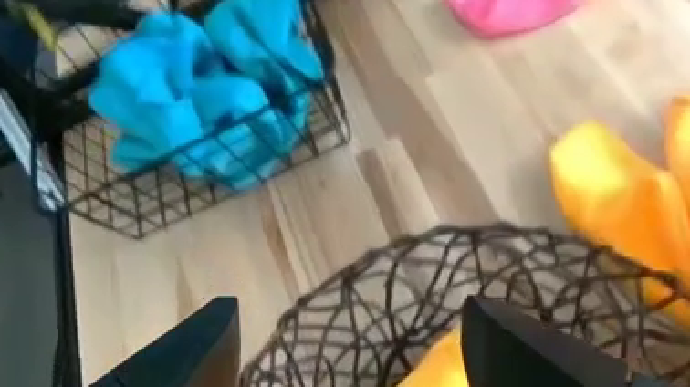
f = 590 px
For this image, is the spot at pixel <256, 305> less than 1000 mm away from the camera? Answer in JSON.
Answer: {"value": true}
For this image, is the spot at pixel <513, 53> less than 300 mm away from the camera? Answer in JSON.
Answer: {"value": false}
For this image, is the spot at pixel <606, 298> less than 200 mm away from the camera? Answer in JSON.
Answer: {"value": false}
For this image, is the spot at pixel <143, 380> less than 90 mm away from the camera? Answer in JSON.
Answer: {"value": true}
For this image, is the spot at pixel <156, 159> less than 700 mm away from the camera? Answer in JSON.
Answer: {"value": true}
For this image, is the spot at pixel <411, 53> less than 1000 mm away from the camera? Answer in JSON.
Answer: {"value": true}
